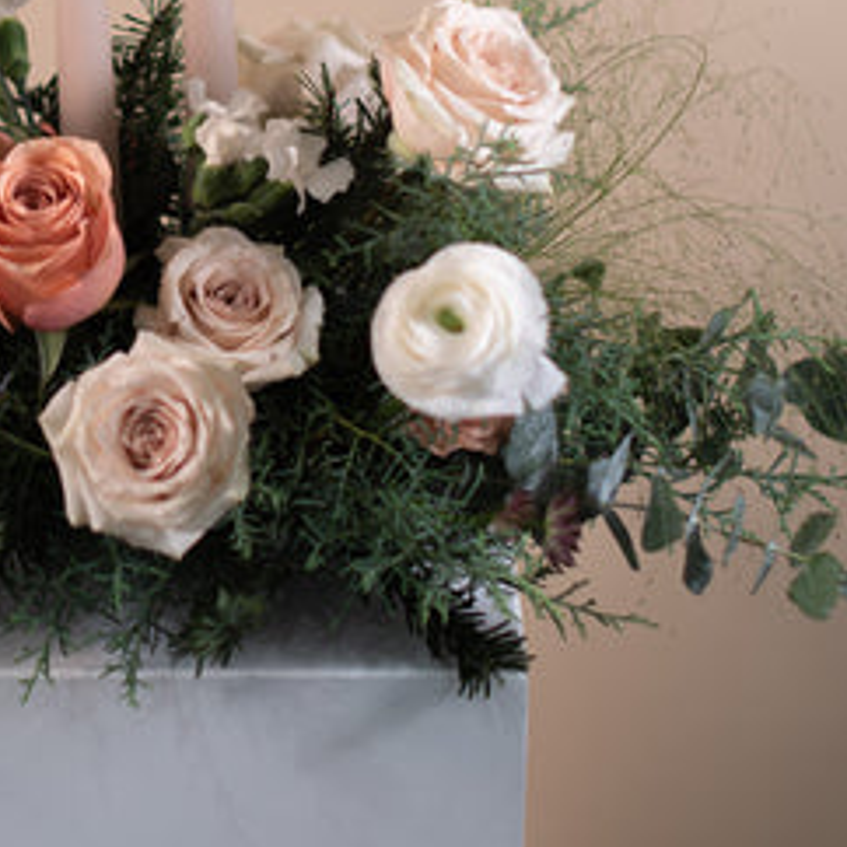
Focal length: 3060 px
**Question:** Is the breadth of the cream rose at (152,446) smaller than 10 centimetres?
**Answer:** yep

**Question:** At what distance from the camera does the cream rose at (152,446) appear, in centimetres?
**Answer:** 111.8 centimetres

